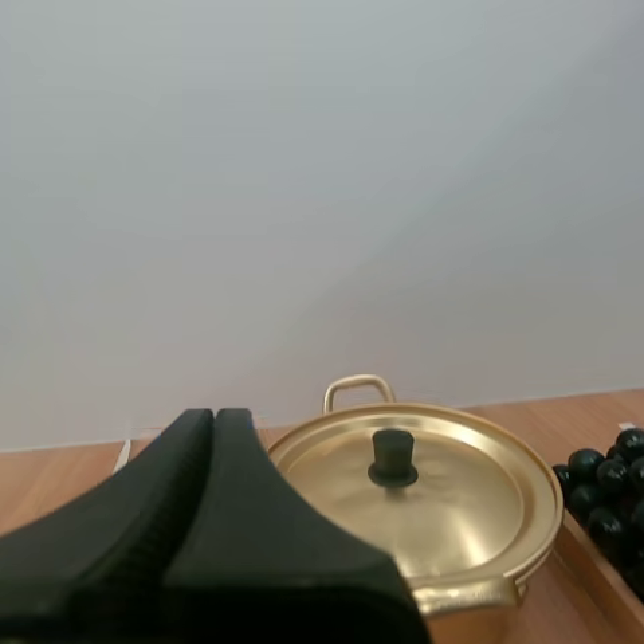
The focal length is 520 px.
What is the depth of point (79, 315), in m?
0.484
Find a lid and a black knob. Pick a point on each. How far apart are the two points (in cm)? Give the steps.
Lid: pixel (434, 483), depth ~ 29.0 cm
Black knob: pixel (392, 470), depth ~ 29.1 cm
Offset in the image plane ~ 2.4 cm
Depth offset = 29.1 - 29.0 = 0.1 cm
Distance = sqrt(offset in the image plane**2 + depth offset**2) = sqrt(2.4**2 + 0.1**2) = 2.4 cm
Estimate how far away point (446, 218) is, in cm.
45.9
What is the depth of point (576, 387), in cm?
51.6
